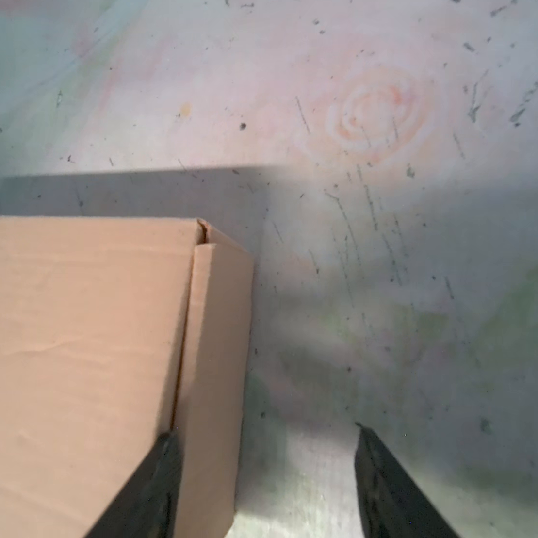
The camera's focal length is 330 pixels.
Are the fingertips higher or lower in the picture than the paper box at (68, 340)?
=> lower
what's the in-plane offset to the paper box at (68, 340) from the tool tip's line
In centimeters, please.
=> 7 left, 1 up
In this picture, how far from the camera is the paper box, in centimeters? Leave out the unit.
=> 11
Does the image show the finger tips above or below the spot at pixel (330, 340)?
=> below
